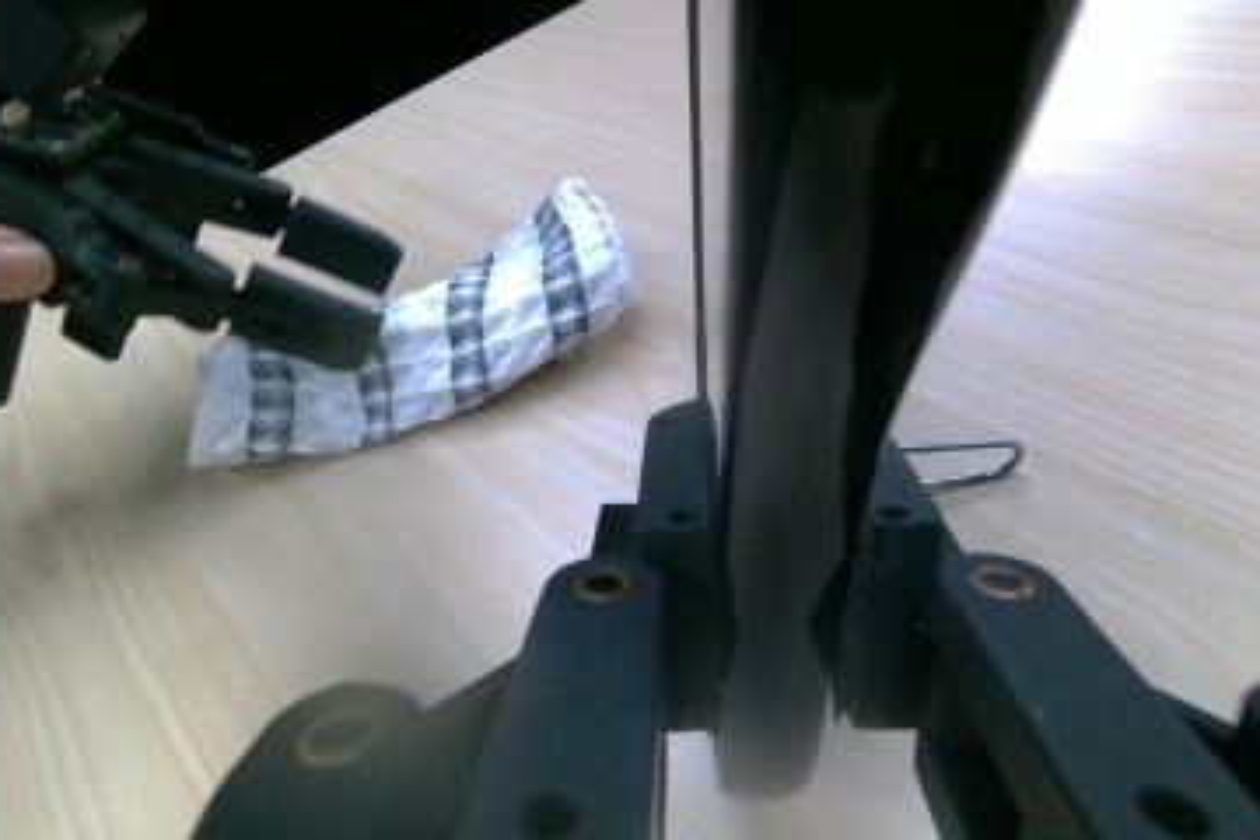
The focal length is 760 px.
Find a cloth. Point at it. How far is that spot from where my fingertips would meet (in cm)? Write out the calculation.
Where the fingertips would meet: pixel (751, 463), depth: about 11.2 cm
Cloth: pixel (509, 313), depth: about 25.8 cm
Forward = object depth - fingertip depth = 25.8 - 11.2 = 14.6 cm
Right of the fingertips: about -7.1 cm
Down from the fingertips: about -4.2 cm
Straight-line distance = sqrt(forward^2 + right^2 + down^2) = sqrt(14.6^2 + (-7.1)^2 + (-4.2)^2) = 16.8 cm
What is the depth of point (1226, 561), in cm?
17.8
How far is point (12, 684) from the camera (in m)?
0.227
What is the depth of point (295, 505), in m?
0.256
